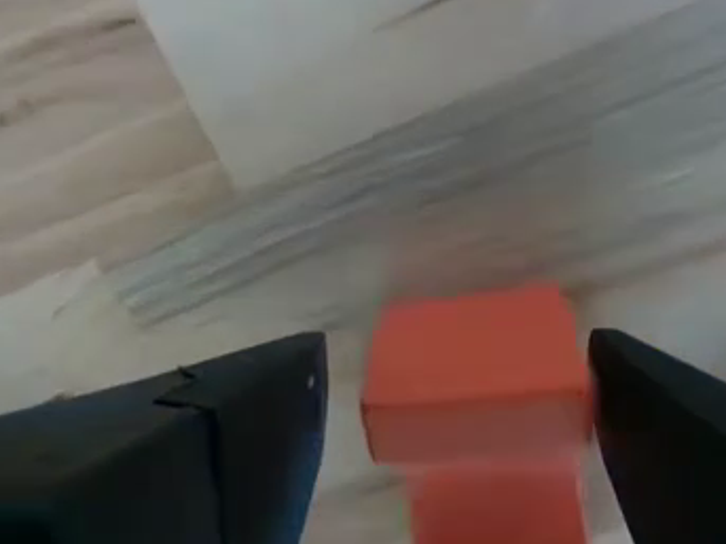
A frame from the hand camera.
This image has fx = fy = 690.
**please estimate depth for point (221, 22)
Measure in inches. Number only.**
3.9

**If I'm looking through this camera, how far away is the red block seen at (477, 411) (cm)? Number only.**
8.8

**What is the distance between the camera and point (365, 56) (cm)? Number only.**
9.8

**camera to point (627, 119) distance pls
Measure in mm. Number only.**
97

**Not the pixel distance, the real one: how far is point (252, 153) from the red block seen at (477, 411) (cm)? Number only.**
5.1

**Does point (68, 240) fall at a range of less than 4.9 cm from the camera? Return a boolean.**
false

